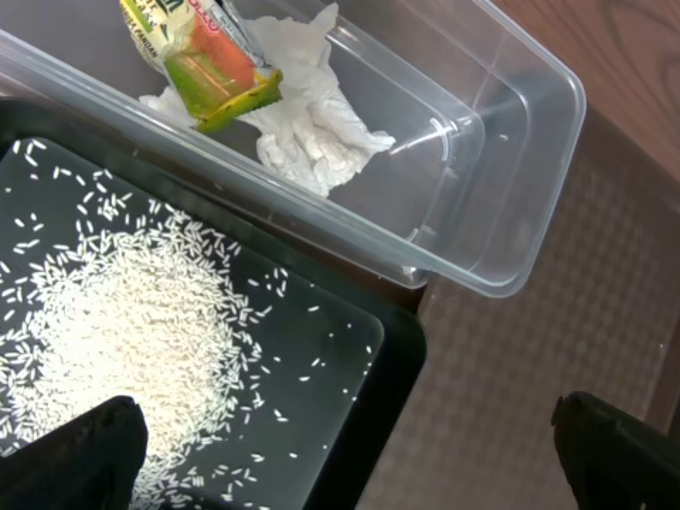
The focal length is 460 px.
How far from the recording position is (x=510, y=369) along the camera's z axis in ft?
1.200

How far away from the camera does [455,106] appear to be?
33.7 cm

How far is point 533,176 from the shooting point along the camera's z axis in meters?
0.273

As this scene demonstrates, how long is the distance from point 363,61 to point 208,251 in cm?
16.3

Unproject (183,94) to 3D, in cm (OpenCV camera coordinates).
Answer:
(-7.8, -8.0, 23.0)

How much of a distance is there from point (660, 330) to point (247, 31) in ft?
1.473

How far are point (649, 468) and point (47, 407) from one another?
27.6 cm

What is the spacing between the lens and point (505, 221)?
28.3 centimetres

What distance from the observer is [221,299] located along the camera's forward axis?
0.919 feet

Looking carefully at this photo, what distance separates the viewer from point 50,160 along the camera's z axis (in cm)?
24.5

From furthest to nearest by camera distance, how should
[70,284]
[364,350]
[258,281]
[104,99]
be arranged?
[364,350], [258,281], [70,284], [104,99]

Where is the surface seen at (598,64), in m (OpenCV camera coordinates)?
(0.230, -0.170, 0.403)

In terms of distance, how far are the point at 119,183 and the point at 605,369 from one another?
16.39 inches

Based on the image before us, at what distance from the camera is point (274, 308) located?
0.961 ft

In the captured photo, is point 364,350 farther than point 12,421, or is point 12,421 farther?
point 364,350

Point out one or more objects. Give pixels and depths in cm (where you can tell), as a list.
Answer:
- clear tub (512, 184)
- snack wrapper (208, 64): 22.7 cm
- tissue (308, 121): 26.3 cm

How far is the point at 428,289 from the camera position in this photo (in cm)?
33.6

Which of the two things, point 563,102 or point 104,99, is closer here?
point 104,99
